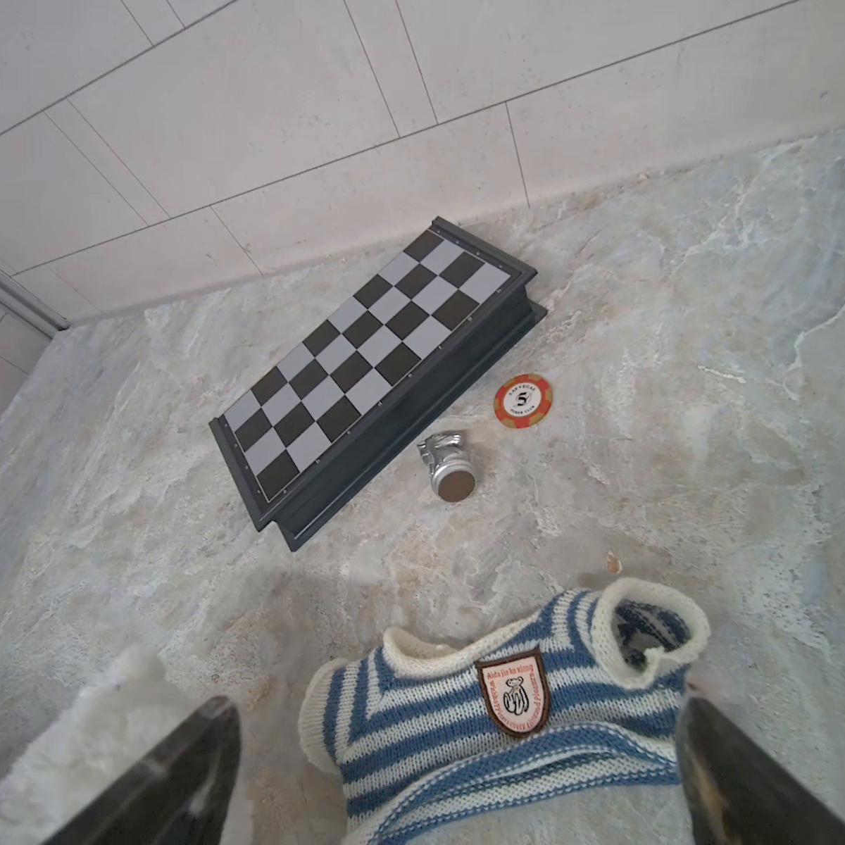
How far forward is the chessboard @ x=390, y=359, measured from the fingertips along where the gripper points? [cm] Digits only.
27.3
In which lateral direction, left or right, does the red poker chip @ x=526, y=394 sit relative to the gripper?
right
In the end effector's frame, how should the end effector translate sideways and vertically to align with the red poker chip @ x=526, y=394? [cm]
right 5.7, down 2.5
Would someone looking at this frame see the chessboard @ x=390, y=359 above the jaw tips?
yes
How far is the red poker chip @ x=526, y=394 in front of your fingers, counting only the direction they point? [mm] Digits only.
245
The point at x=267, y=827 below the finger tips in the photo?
yes
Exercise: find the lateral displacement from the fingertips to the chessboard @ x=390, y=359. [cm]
left 3.8
